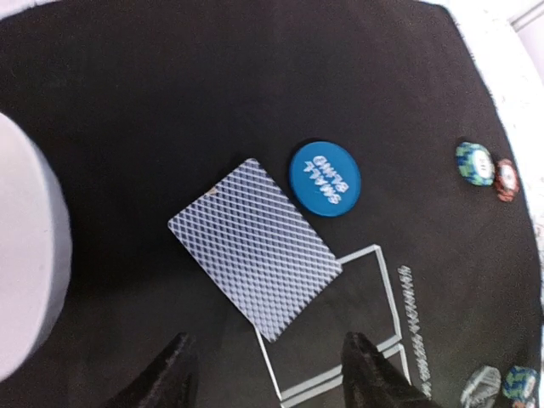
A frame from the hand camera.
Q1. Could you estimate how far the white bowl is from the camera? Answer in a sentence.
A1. The white bowl sits about 3.1 in away.

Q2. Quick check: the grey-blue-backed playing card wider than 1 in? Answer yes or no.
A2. yes

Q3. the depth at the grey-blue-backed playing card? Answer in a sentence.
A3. The grey-blue-backed playing card sits about 6.3 in away.

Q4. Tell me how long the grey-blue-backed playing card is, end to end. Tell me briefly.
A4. Somewhere around 3.4 in.

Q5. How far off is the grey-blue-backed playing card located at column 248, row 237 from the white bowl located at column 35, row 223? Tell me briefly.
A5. approx 4.3 in

